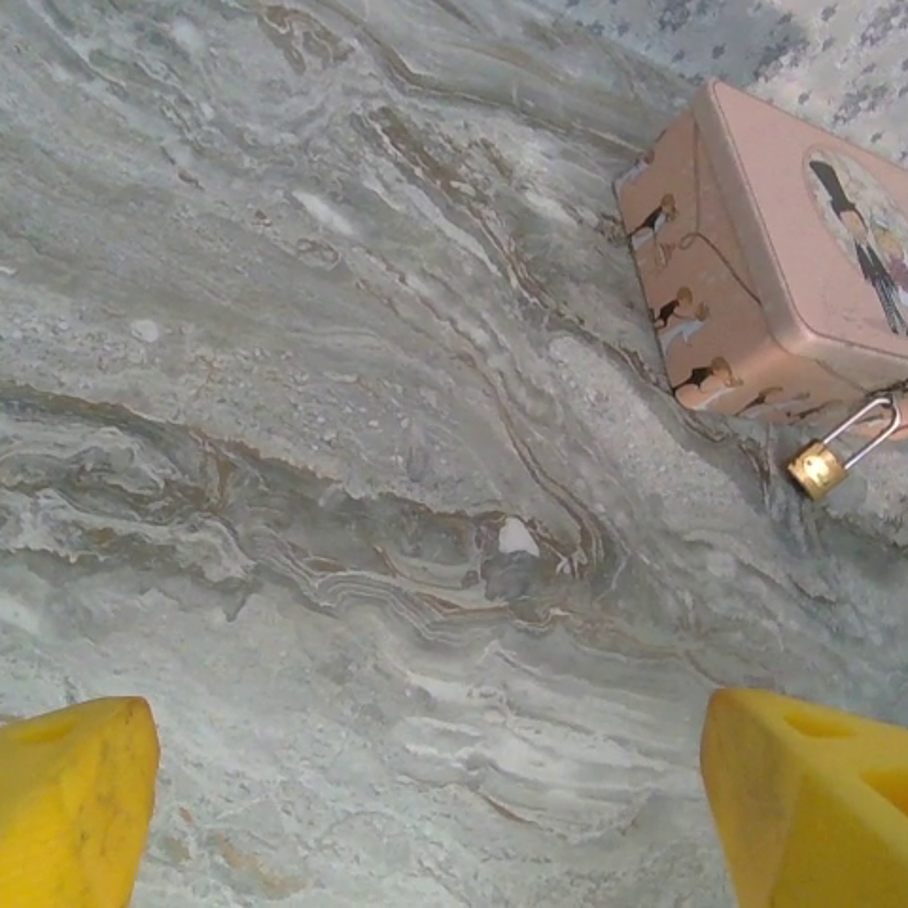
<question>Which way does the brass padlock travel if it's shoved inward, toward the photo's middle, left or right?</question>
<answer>Left</answer>
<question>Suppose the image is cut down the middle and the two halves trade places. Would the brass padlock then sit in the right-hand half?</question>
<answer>No</answer>
